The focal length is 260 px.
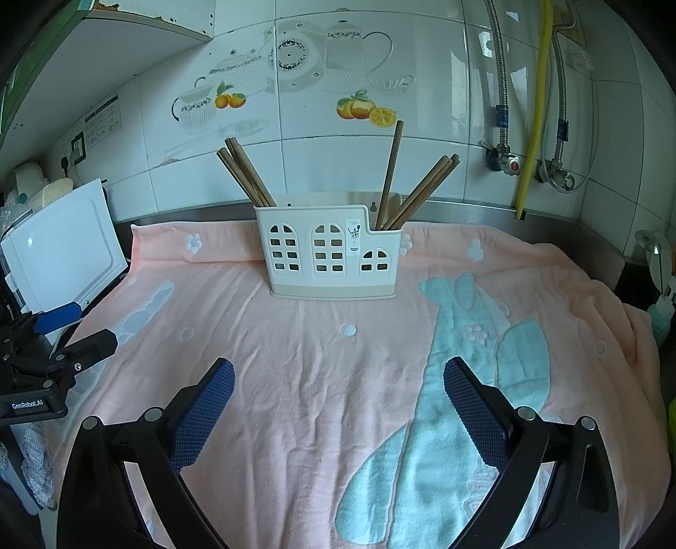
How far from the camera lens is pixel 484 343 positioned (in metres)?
0.29

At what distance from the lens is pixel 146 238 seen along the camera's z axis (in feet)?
1.52

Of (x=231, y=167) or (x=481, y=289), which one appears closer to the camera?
(x=231, y=167)

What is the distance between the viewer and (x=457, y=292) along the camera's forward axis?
38.9 cm

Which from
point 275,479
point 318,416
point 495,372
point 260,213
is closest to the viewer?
point 275,479

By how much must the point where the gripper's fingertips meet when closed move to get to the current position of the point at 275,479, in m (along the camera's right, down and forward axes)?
(-0.054, 0.129, 0.045)

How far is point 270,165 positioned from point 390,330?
0.35m

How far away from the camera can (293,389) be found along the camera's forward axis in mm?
257

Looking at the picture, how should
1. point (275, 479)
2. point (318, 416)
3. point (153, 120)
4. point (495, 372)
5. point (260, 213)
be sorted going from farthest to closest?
point (153, 120) > point (260, 213) > point (495, 372) > point (318, 416) > point (275, 479)

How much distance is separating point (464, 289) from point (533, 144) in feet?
1.02

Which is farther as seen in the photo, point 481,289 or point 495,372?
point 481,289

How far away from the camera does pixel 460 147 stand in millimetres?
372

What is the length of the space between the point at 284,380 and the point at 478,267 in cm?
39.1

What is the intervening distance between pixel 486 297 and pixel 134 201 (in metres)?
0.79

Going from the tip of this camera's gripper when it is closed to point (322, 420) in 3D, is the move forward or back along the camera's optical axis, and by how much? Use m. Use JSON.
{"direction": "forward", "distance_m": 0.097}

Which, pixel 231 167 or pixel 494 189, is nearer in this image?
pixel 231 167

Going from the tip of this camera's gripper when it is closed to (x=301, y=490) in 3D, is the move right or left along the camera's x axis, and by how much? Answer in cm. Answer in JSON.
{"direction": "left", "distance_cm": 3.1}

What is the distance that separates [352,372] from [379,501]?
144mm

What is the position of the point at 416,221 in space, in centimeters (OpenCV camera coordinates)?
(14.1, -11.6, 43.6)

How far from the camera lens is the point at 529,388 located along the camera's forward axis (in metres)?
0.22

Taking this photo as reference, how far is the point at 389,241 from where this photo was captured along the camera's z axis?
1.095 ft

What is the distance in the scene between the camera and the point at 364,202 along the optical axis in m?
0.36

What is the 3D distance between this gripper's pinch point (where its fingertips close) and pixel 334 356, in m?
0.17

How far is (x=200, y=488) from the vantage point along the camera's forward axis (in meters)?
0.16

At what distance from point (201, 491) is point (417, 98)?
0.59 meters

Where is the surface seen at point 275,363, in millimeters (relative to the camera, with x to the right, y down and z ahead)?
(-71, 88, 287)

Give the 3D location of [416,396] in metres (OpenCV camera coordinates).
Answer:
(0.082, 0.113, 0.243)
